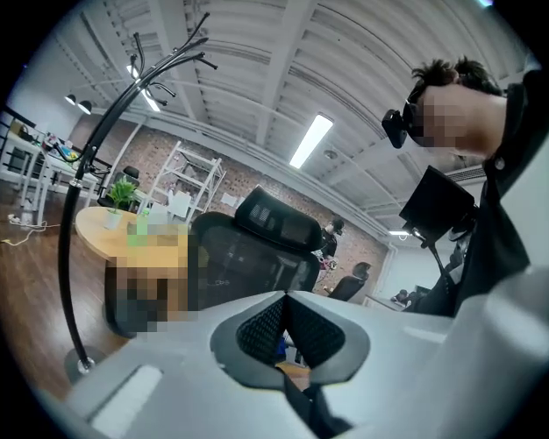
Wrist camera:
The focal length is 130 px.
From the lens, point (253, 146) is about 245cm away.
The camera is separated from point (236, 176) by 281cm.
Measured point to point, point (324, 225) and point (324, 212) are 33cm apart.
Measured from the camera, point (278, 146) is 268cm away.
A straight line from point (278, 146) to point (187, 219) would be 230cm long.
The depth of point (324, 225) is 318cm.
